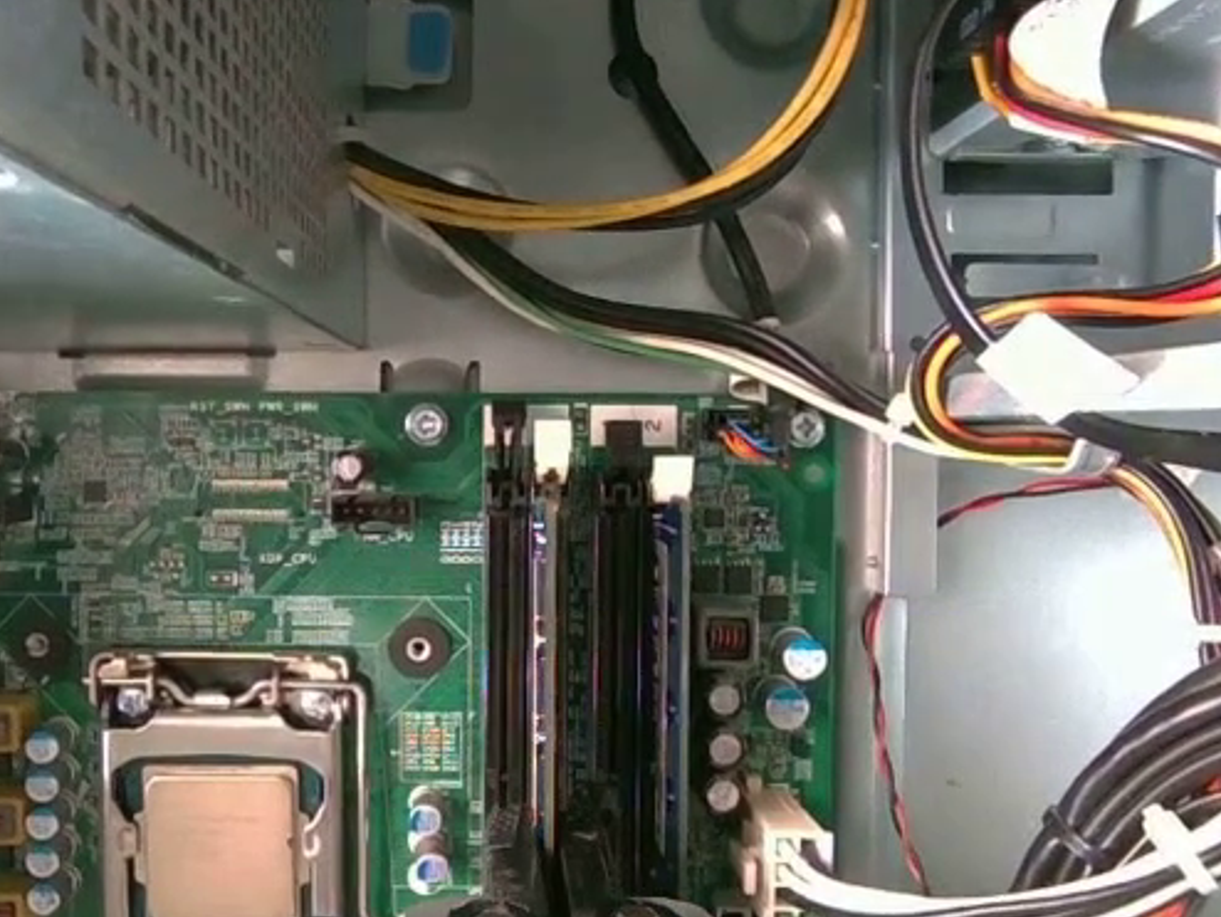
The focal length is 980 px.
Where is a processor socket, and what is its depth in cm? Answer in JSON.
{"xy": [221, 836], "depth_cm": 18.6}
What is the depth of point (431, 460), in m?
0.189
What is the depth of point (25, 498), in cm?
19.0
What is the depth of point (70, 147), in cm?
6.5
